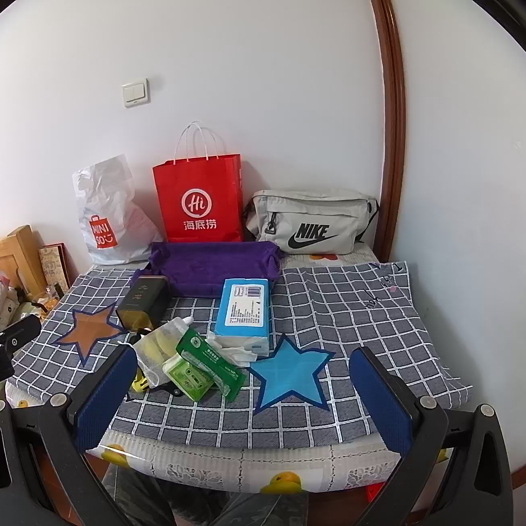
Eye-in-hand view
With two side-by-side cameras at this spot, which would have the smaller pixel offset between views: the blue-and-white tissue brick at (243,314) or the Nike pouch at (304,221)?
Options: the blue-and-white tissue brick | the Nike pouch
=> the Nike pouch
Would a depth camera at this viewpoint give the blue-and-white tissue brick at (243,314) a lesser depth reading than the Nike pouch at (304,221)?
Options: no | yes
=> yes
